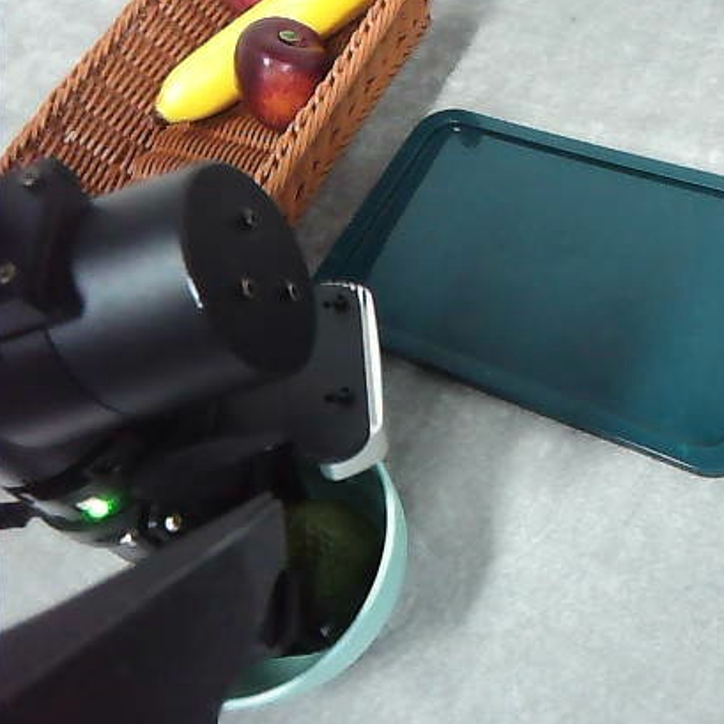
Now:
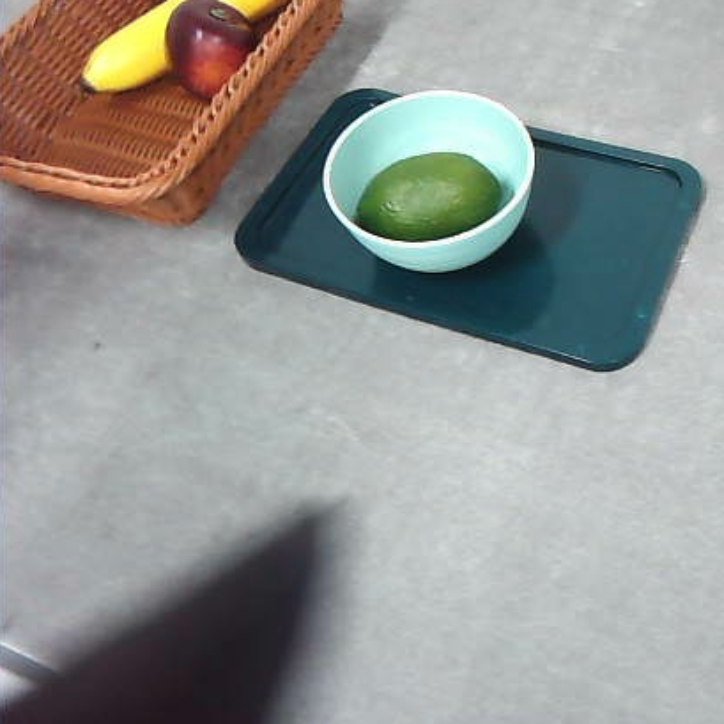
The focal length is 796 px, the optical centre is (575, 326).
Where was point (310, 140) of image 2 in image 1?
[388, 176]
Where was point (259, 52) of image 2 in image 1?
[329, 80]
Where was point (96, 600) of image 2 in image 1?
hidden
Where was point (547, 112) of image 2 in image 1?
[655, 134]
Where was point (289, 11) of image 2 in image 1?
[363, 28]
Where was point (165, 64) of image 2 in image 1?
[236, 93]
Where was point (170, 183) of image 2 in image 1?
hidden
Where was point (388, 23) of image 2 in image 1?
[479, 25]
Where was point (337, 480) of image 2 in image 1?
[403, 595]
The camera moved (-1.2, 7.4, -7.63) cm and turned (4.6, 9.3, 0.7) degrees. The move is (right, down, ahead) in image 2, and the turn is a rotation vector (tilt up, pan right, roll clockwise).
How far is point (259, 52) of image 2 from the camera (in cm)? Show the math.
Same point in image 1: (329, 80)
Lens distortion: small
Without the rotation = (329, 80) rotated by (-4.6, -9.3, -0.7) degrees = (183, 139)
Disparity in y = 139 − 52 = 87 px
Pixels from centre = 139 − 326 = -187 px
Depth = (focal length × move down − pixels from centre × move ahead) ÷ disparity = (796 × 7.4 − (-187) × (-7.63)) ÷ 87 = (5890.4 − 1426.81) ÷ 87 = 4463.59 ÷ 87 = 51.3 cm
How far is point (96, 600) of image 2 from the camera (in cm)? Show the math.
Same point in image 1: hidden, so can't triangulate
Depth ≈ 38.9 cm
